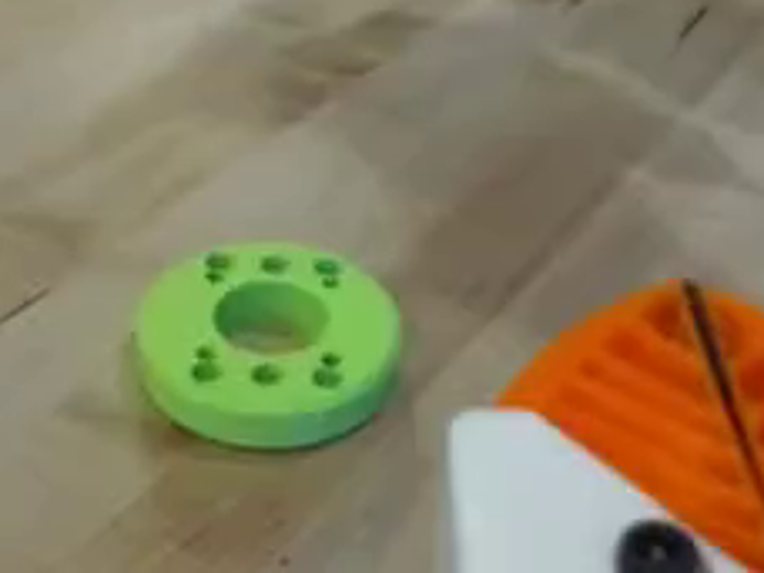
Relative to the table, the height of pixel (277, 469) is 0.0 cm.
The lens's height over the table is 28.4 cm.
